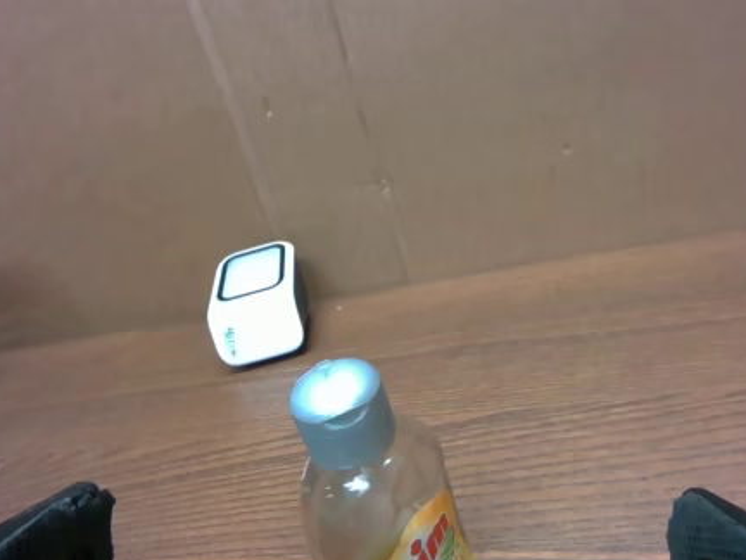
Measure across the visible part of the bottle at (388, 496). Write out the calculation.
Real size ≈ 5.2 cm
Opposite edges: (304, 521), (447, 479)
Apparent size = √((447 − 304)² + (521 − 479)²) = 149 px
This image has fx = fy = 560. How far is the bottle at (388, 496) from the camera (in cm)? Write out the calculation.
Depth = focal length × real size ÷ apparent size = 560 × 5.2 ÷ 149 = 19.5 cm
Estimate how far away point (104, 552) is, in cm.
9.4
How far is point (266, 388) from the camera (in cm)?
52.4
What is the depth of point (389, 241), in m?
0.635
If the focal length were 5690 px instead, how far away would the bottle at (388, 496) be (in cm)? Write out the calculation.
Depth = focal length × real size ÷ apparent size = 5690 × 5.2 ÷ 149 = 198.6 cm
